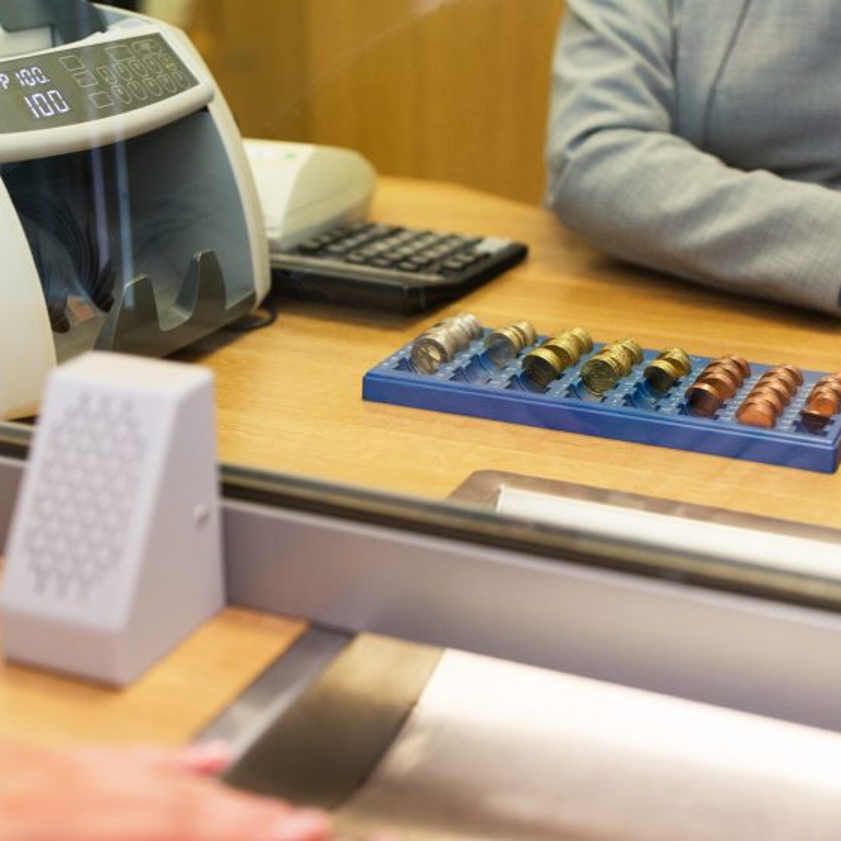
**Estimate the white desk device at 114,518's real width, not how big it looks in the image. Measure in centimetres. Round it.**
10 centimetres.

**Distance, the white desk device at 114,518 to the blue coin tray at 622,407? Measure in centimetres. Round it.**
33 centimetres.

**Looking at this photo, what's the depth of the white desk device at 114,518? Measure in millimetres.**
1072 millimetres.

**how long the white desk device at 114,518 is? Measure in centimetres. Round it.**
16 centimetres.

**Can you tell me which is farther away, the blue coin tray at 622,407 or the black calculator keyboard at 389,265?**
The black calculator keyboard.

